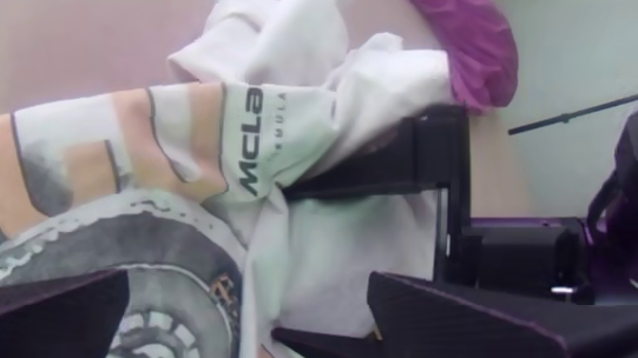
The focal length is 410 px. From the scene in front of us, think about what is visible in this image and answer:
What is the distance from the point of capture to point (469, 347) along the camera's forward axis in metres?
0.068

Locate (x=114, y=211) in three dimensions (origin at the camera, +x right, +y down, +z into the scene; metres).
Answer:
(-0.080, 0.013, 0.146)

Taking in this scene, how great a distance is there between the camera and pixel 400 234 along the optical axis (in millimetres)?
225

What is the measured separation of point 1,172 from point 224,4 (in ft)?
0.617

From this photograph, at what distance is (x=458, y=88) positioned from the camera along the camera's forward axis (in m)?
0.479

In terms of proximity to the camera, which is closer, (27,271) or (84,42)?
(27,271)

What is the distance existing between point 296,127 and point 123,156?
7.8cm

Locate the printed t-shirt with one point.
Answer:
(182,242)

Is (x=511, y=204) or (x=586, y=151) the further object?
(x=586, y=151)

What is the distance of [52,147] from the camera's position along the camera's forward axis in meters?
0.131

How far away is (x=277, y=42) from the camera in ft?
0.653

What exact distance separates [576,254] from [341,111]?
126mm

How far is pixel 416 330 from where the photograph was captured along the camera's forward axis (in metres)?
0.088

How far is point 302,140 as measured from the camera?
188 millimetres

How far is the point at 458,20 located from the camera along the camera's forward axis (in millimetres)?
472

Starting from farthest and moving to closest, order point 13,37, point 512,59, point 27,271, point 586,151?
point 586,151
point 512,59
point 13,37
point 27,271

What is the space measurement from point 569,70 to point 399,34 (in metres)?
1.442

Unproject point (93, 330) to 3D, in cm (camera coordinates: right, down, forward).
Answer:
(-5.1, 3.6, 7.9)
